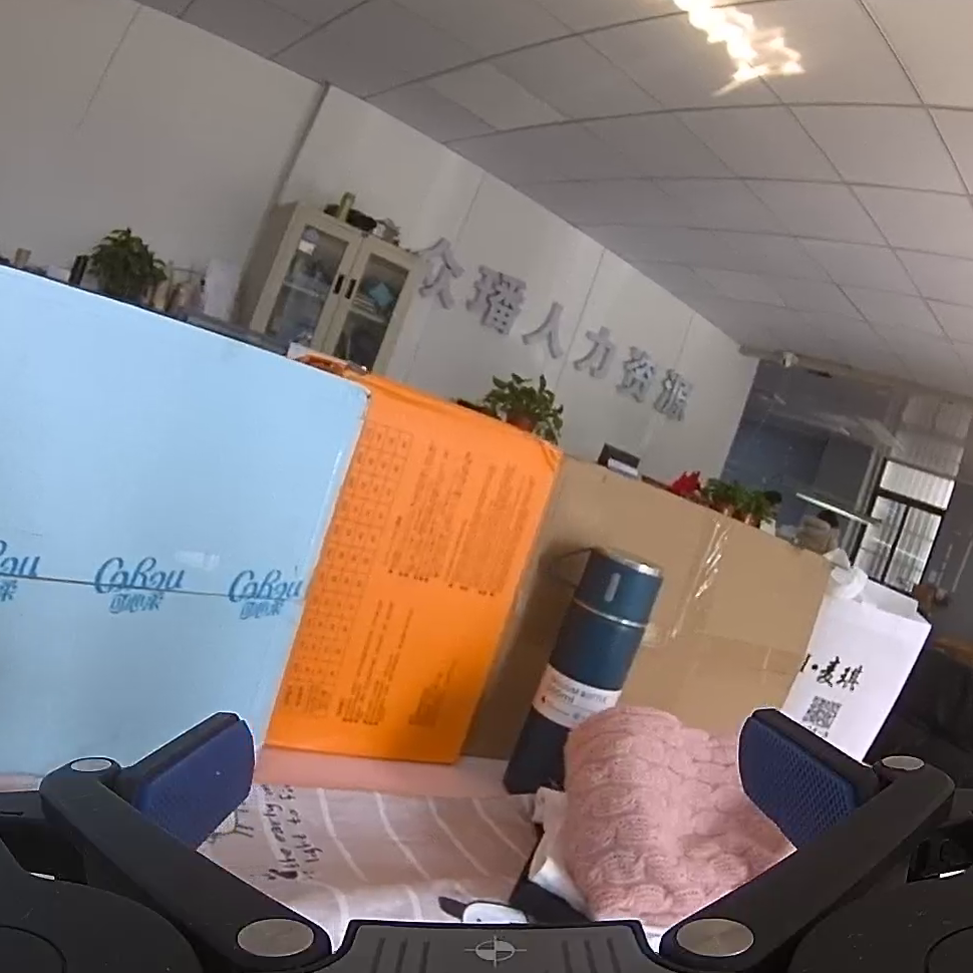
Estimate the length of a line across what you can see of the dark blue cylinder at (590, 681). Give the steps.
Physical size ≈ 6.4 cm
Edges: (548, 665), (620, 693)
Size in pixels = √((620 − 548)² + (693 − 665)²) = 77 px
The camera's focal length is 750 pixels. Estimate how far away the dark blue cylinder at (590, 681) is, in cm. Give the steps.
Depth = focal length × physical size / size in pixels = 750 × 6.4 / 77 = 62.3 cm
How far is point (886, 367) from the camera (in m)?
5.13
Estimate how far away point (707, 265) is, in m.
4.68
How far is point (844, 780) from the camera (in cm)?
10.1
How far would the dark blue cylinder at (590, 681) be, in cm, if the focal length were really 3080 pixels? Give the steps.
Depth = focal length × physical size / size in pixels = 3080 × 6.4 / 77 = 256.0 cm
